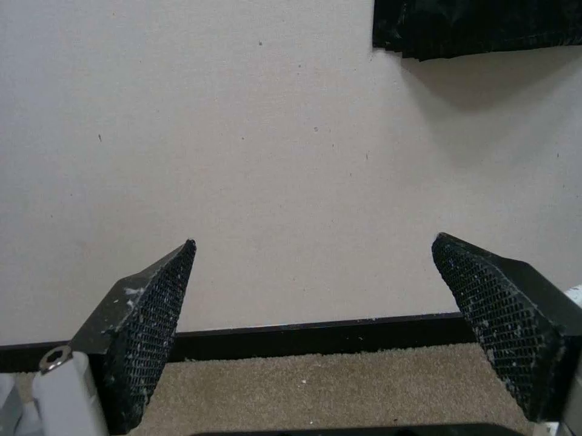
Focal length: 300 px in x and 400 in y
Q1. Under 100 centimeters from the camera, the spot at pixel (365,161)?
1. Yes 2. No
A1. 1. Yes

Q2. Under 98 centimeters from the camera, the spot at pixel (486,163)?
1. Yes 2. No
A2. 1. Yes

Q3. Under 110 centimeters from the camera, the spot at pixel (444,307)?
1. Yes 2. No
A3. 1. Yes

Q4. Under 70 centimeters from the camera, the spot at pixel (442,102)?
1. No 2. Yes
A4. 2. Yes

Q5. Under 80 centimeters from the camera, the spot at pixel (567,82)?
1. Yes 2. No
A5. 1. Yes

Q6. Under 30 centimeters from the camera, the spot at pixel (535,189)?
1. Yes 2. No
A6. 2. No

